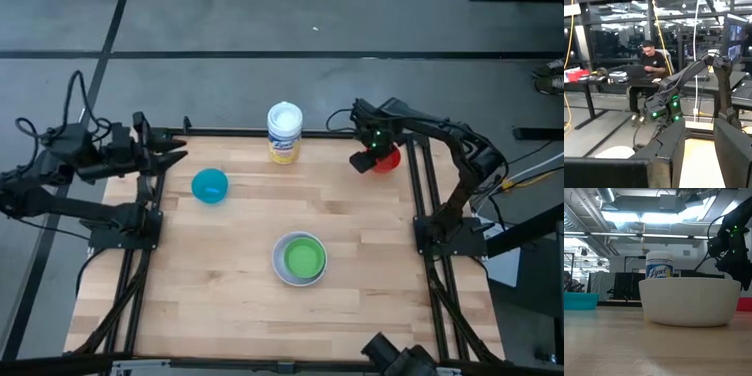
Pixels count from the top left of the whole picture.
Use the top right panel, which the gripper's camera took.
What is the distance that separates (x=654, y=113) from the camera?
59.5 cm

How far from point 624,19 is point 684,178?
12.556 ft

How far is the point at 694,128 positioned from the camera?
94.7cm

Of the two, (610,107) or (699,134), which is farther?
(610,107)

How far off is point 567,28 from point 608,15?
1.09 meters

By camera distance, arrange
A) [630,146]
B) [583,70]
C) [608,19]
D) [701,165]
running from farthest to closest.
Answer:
[608,19]
[583,70]
[630,146]
[701,165]

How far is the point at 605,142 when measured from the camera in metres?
2.48

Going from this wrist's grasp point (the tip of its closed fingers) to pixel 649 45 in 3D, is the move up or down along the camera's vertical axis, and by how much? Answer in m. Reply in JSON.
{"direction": "up", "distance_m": 0.831}

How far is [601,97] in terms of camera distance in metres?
4.34

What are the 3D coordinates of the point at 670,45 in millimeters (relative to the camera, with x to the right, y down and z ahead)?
(286, -1038, 3639)

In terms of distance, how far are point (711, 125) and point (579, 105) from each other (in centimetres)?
365.4

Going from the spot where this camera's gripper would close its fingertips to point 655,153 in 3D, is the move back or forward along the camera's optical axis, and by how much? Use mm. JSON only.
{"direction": "back", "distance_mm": 45}

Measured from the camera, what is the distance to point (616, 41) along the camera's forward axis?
13.255 feet

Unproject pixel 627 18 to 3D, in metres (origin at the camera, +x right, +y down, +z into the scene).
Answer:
(-0.643, -1.637, 3.802)

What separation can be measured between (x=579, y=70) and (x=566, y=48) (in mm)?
2168

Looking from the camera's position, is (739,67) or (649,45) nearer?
(649,45)

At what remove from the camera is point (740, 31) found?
1.25 metres

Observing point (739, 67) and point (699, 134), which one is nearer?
point (699, 134)

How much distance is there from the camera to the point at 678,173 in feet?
0.25

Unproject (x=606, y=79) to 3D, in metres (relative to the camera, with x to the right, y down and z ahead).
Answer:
(-0.741, -0.219, 2.627)

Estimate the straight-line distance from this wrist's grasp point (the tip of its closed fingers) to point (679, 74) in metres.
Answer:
0.54

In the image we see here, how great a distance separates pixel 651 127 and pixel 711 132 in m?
1.93

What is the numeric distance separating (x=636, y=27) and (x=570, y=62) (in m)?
1.92

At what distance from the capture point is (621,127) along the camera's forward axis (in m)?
2.86

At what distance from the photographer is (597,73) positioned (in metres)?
2.80

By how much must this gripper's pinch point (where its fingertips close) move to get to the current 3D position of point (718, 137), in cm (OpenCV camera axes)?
(0.7, 0.3, -1.9)

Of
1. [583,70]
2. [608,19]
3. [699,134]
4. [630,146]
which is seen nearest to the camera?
[699,134]
